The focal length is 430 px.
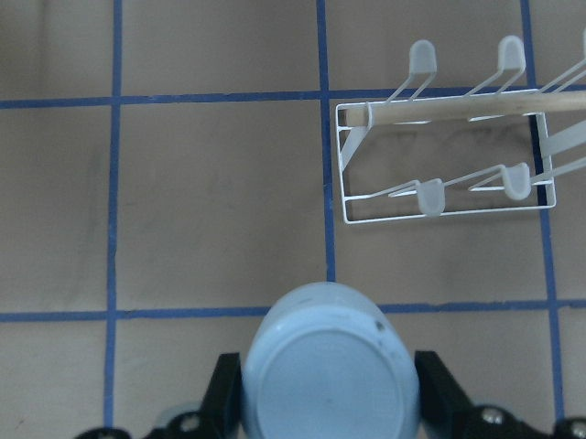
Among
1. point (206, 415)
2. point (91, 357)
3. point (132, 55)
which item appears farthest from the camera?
point (132, 55)

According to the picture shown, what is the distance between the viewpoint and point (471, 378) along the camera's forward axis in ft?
1.485

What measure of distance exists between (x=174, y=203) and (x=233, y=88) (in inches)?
5.79

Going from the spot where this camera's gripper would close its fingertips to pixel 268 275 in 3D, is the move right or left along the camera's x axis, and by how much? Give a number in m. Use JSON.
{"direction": "left", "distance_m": 0.040}

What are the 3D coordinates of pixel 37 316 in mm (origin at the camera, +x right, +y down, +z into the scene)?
(-281, 106, 463)

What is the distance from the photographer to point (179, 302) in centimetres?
46.4

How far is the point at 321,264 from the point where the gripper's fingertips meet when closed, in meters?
0.306

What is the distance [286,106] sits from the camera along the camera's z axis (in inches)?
19.04

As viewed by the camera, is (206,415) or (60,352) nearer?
(206,415)

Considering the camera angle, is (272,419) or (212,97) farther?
(212,97)

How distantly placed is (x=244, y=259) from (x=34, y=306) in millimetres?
235

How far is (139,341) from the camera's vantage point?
46.0 centimetres

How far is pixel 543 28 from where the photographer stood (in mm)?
489

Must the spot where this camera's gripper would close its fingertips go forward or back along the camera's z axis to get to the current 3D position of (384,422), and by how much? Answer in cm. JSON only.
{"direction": "back", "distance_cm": 2.9}

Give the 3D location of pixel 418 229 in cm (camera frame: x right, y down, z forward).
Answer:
(13.6, 1.0, 46.8)

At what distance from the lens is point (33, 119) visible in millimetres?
485

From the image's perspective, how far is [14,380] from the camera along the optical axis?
1.499 ft

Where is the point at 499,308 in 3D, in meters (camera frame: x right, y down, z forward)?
(0.221, 0.096, 0.459)

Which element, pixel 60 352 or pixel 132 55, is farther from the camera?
pixel 132 55

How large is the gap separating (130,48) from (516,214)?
0.476 m

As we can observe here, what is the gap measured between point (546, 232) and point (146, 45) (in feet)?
1.635

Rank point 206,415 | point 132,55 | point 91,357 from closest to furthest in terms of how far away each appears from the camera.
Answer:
point 206,415 → point 91,357 → point 132,55

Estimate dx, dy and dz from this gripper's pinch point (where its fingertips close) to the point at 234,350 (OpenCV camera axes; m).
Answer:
(-0.077, 0.084, 0.300)

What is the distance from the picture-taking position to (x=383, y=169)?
0.475 m

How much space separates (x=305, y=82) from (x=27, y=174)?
331 millimetres

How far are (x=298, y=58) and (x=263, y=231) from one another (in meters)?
0.204

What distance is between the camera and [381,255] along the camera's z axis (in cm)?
46.6
